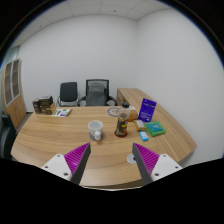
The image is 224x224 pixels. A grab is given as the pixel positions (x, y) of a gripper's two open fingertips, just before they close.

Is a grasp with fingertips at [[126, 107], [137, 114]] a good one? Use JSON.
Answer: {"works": false, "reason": "finger_hits_object"}

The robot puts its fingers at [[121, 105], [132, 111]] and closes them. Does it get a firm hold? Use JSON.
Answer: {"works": true}

